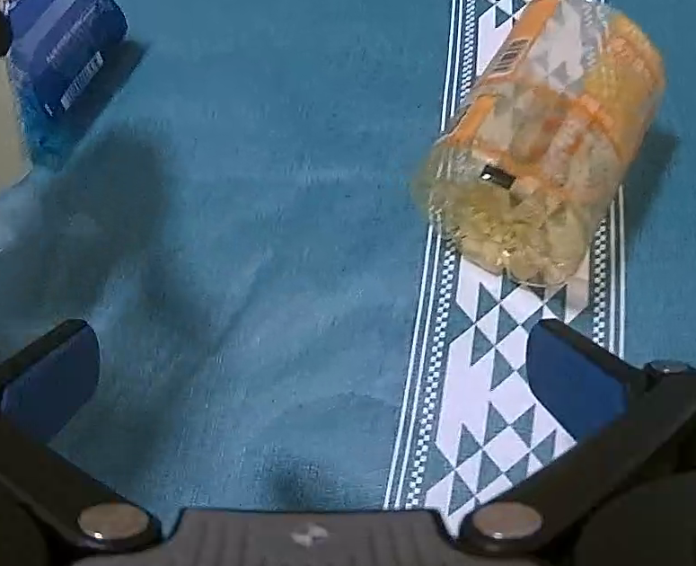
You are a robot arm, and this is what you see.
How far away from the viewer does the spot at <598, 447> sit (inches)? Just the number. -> 2.9
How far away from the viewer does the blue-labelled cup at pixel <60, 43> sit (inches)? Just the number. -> 11.0
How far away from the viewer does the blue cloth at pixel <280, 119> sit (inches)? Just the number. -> 11.1
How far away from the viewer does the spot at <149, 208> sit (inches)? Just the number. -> 11.0
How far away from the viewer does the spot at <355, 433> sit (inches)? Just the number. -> 8.5
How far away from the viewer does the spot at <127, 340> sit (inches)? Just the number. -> 10.0
